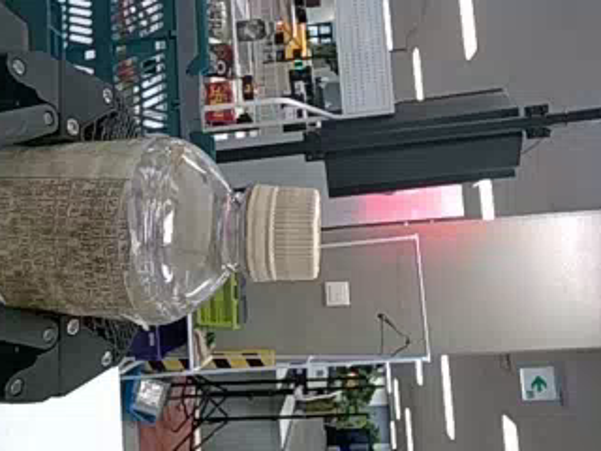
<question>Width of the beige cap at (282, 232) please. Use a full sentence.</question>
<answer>Edge to edge, the beige cap at (282, 232) spans 0.9 inches.</answer>
